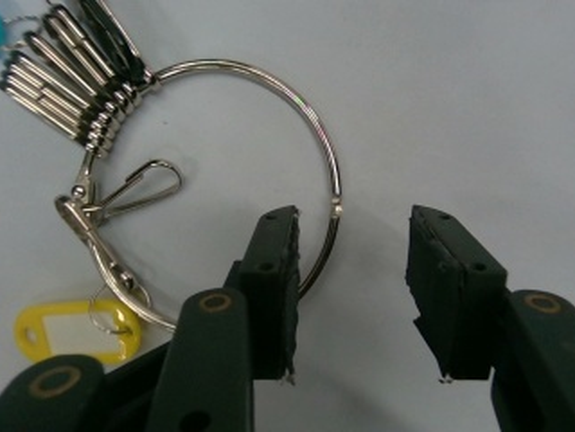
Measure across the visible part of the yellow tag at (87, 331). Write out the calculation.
Physical size ≈ 4.5 cm
Opposite edges: (15, 331), (142, 331)
Size in the image = 142 − 15 = 127 px
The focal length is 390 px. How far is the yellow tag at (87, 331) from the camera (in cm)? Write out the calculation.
Depth = focal length × physical size ÷ size in the image = 390 × 4.5 ÷ 127 = 13.8 cm
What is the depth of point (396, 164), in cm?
13.1
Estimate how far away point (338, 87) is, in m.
0.130
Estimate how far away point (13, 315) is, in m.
0.137
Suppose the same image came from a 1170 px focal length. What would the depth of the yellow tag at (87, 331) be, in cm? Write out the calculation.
Depth = focal length × physical size ÷ size in the image = 1170 × 4.5 ÷ 127 = 41.5 cm
